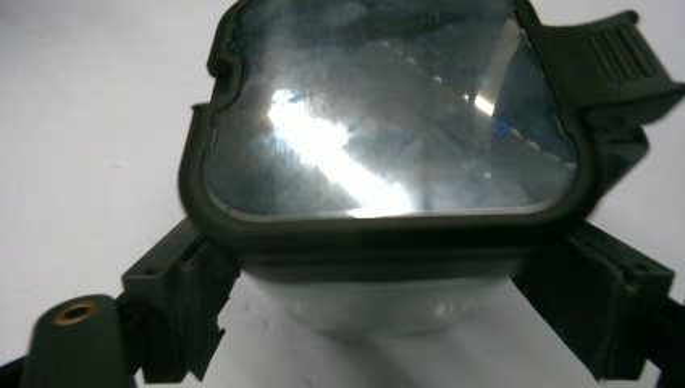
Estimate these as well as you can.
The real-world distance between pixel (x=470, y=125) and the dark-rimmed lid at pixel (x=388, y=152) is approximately 1.7 centimetres.
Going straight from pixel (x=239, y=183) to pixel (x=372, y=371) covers 9.2 centimetres.
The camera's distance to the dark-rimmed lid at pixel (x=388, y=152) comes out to 6.4 centimetres.
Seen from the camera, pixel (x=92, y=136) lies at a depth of 18.4 centimetres.
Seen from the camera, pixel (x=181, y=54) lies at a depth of 21.5 centimetres.
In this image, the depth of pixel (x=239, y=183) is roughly 6.2 centimetres.
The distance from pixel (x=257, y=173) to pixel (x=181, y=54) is 19.3 centimetres.
